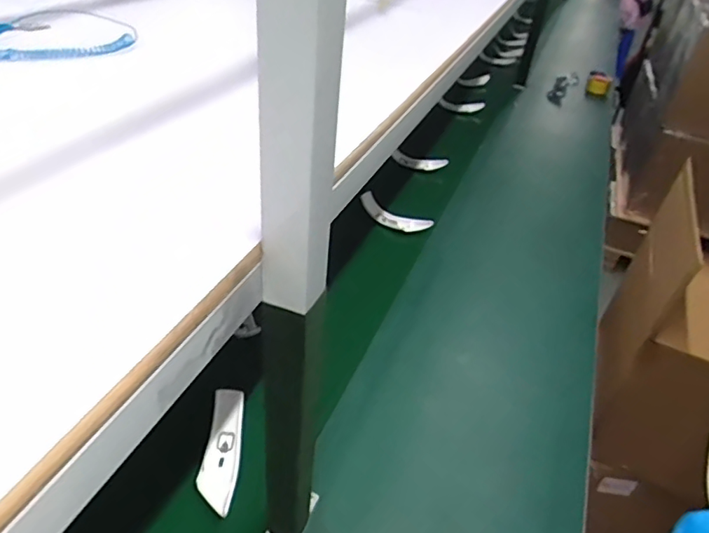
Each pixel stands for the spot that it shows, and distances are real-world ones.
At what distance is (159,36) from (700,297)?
123.7 cm

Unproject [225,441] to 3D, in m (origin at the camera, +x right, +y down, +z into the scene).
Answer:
(-0.195, 0.265, 0.813)

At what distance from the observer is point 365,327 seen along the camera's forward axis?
1296mm

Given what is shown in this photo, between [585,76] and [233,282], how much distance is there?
2.022 meters

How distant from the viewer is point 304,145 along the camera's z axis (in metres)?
0.344

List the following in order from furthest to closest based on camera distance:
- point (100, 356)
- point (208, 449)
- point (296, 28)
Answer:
point (208, 449) > point (100, 356) > point (296, 28)

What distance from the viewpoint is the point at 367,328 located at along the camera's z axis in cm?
129.3

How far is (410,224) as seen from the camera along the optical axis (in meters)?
1.325

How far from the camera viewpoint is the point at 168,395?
0.357 m

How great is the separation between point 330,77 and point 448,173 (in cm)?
134.9

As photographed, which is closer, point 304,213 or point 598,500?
point 304,213

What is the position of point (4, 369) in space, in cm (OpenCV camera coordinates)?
(-25.5, 7.5, 39.0)

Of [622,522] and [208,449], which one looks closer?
[208,449]

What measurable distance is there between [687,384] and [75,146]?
1248 millimetres

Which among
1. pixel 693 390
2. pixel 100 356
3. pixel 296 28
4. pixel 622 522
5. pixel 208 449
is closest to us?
pixel 296 28

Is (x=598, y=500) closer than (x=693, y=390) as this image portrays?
No

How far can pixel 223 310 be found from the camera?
39.5cm

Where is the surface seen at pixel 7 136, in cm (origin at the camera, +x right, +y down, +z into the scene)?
(-34.2, -12.8, 52.8)

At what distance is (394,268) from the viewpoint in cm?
129.4

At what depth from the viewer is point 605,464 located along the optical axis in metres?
1.330

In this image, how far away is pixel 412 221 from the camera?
1.328 m

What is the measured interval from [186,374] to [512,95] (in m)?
1.821

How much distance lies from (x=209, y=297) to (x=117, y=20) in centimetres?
64.5
